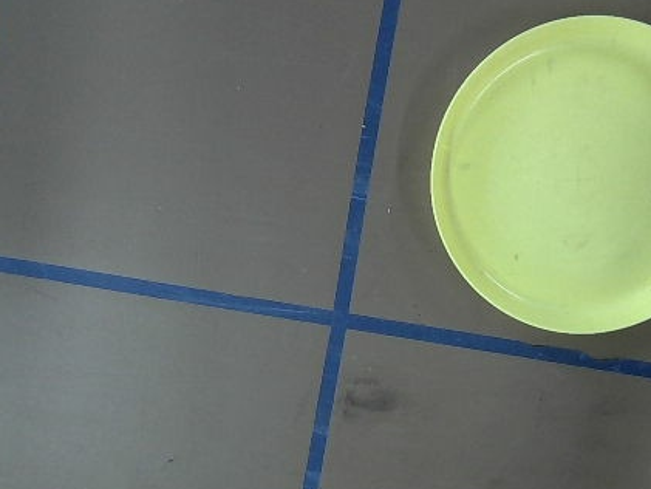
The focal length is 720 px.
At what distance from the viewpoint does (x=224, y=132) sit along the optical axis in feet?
1.44

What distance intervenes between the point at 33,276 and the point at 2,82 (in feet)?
0.39

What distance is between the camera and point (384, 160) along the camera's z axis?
0.44 meters

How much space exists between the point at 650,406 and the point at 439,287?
0.503 feet

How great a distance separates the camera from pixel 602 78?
1.397ft

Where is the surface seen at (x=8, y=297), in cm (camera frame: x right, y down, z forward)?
(-19.8, 3.4, 45.0)

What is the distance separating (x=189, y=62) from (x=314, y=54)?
7.5 centimetres

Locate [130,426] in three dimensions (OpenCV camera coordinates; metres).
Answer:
(-0.124, 0.116, 0.453)

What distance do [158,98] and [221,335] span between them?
0.15 m

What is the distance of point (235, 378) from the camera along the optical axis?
449 millimetres

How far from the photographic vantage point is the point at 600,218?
1.414ft

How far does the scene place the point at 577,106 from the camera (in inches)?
16.84

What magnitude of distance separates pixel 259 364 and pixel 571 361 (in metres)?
0.20

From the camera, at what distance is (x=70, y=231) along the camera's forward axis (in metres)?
0.45

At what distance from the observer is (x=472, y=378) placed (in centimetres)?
44.3

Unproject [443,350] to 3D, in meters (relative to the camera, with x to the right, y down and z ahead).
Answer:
(0.073, 0.066, 0.443)

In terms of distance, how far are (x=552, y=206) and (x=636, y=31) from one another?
10.9 centimetres

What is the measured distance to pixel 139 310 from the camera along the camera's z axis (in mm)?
448
